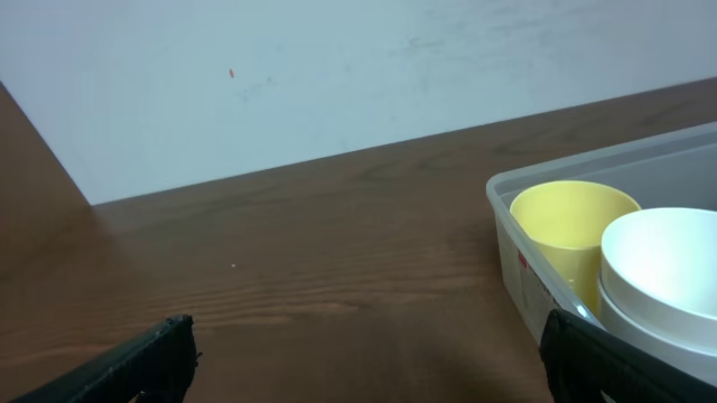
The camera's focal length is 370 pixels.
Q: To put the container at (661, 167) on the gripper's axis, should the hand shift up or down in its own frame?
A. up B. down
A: B
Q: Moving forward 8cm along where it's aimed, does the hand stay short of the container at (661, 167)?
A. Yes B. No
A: A
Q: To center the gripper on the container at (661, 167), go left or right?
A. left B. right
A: B
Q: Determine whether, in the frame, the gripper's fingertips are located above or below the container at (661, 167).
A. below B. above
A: A
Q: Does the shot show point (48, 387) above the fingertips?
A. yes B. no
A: B
